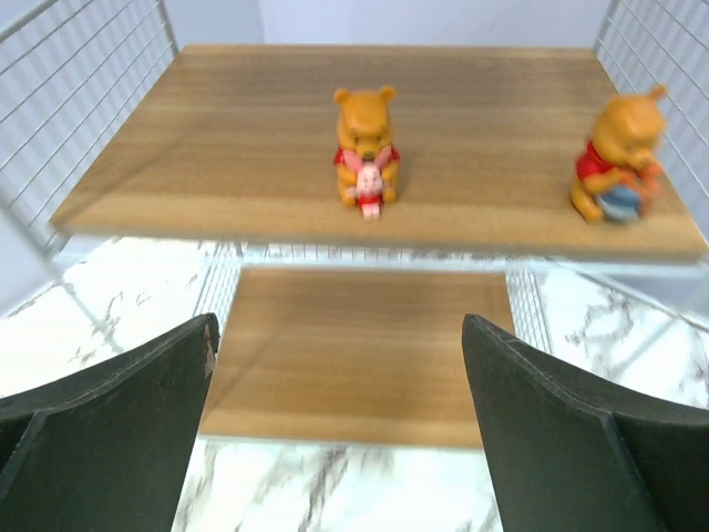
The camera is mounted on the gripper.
Less than 19 inches from the camera: is that where the surface at (222, 70) is? Yes or no?
Answer: yes
What's the camera depth reading for the surface at (568, 356)? In inches, please. Number only.
Answer: 16.8
How far back from the lens is the shelf located at (201, 145)? In inches, please. Number only.
Answer: 9.2
Depth estimate for the surface at (444, 360), please. In inches, please. Number only.
Answer: 16.2
Find the depth of the surface at (676, 122). In inches, please. Number only.
Answer: 8.2
I need to know which is nearer the camera, the surface at (401, 135) or the surface at (289, 378).
Answer: surface at (401, 135)
How far away from the viewer does the surface at (460, 410) sit? In inches, please. Number only.
Answer: 15.0
